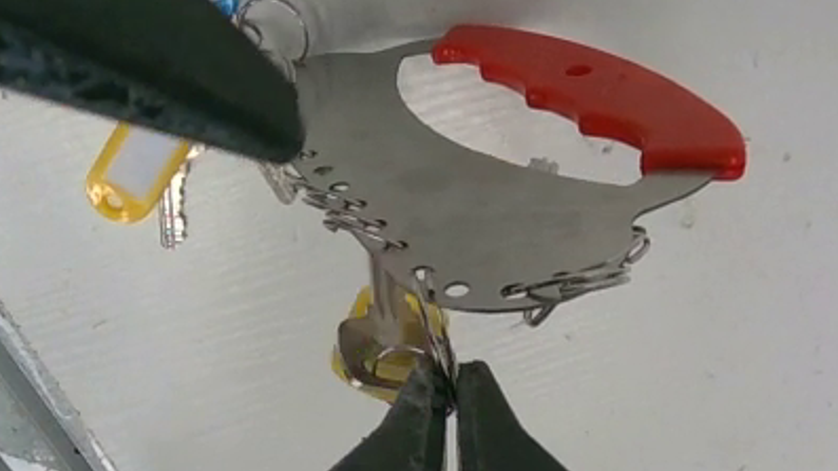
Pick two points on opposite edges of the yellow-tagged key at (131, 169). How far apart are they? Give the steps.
Physical size: about 2.2 cm
Edges: (102, 153), (164, 189)
Size in pixels = sqrt((164 - 102)^2 + (189 - 153)^2) = 72 px
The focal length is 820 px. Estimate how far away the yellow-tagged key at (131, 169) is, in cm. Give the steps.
Depth = focal length * physical size / size in pixels = 820 * 2.2 / 72 = 25.1 cm
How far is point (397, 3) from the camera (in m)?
0.24
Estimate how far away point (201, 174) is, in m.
0.27
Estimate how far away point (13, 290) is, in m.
0.28
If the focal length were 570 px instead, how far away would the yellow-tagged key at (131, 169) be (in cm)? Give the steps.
Depth = focal length * physical size / size in pixels = 570 * 2.2 / 72 = 17.4 cm
